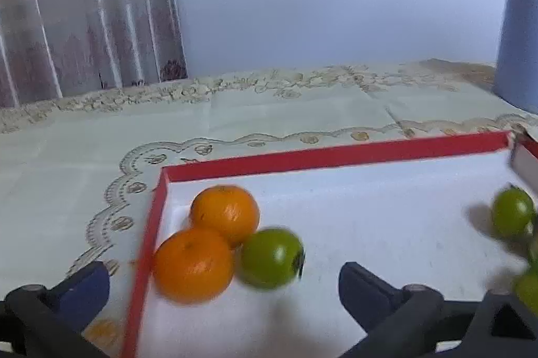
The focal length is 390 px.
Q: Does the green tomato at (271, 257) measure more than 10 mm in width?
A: yep
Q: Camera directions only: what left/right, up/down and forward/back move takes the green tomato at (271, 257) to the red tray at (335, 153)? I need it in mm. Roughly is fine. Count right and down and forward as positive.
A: [+59, -60, +83]
